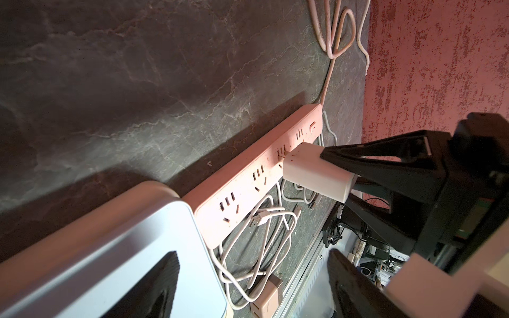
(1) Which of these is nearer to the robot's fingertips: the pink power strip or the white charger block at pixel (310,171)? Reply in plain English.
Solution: The pink power strip, it's closer.
